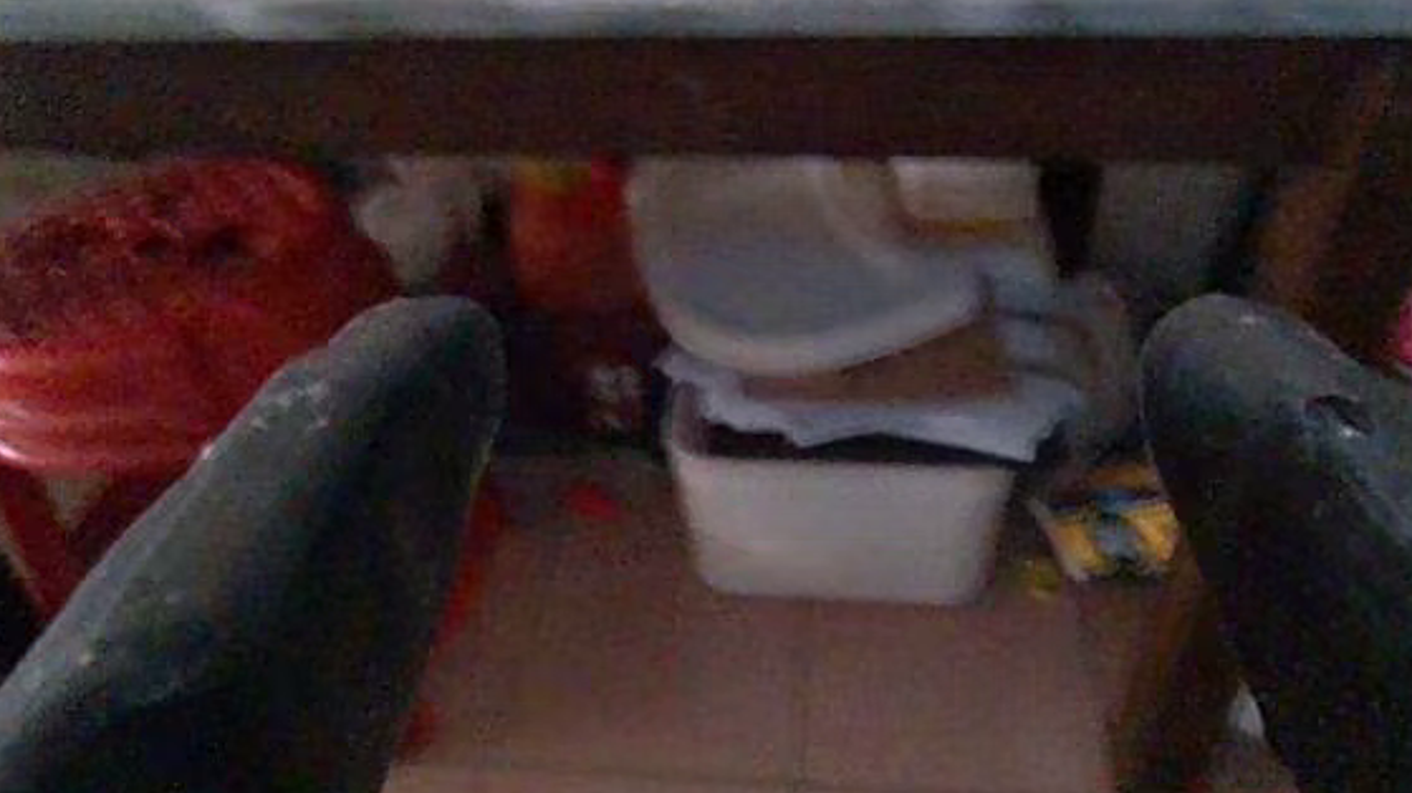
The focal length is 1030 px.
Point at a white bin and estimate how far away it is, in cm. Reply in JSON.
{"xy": [784, 526], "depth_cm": 94.4}
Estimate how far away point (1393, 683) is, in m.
0.064
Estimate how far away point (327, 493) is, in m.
0.067
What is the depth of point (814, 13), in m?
0.440
